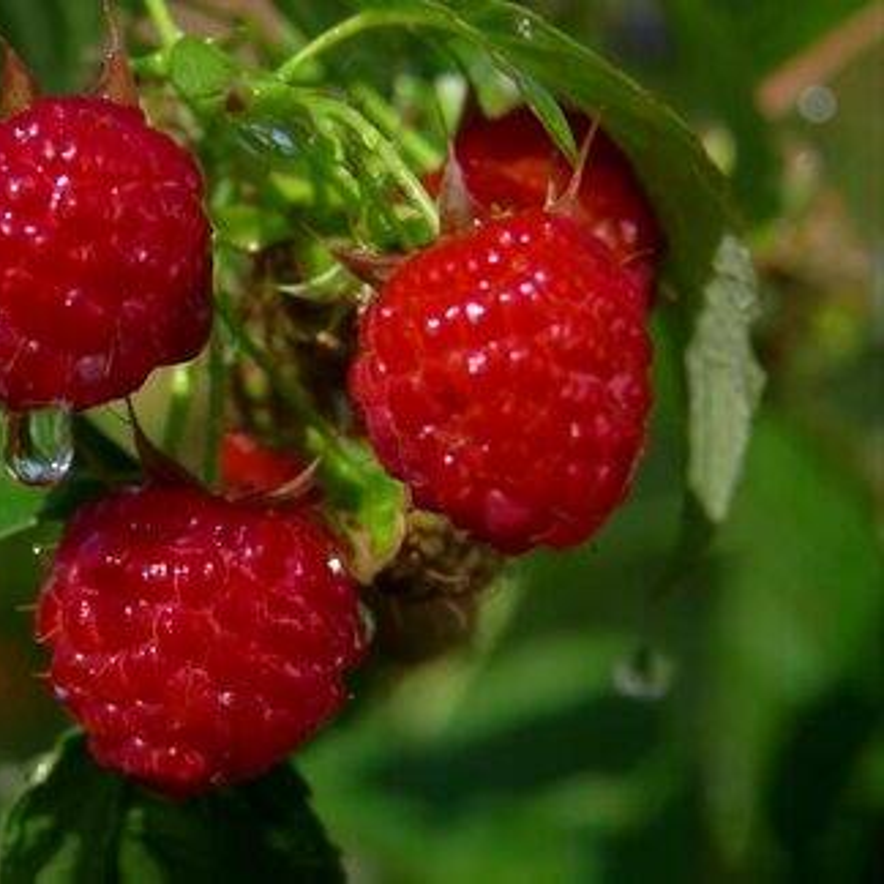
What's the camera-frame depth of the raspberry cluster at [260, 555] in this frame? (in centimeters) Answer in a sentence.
The camera is separated from the raspberry cluster at [260, 555] by 22.4 cm.
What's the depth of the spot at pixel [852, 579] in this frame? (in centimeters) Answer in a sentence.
The camera is separated from the spot at pixel [852, 579] by 30.7 cm.
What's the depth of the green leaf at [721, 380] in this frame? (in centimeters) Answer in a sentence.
The camera is separated from the green leaf at [721, 380] by 23.4 cm.
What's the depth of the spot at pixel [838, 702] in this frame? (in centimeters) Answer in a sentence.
The camera is separated from the spot at pixel [838, 702] by 30.7 cm.
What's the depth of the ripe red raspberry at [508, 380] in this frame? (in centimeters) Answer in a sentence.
The camera is separated from the ripe red raspberry at [508, 380] by 21.4 cm.
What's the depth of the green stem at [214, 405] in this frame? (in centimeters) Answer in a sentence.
The camera is separated from the green stem at [214, 405] by 23.0 cm.
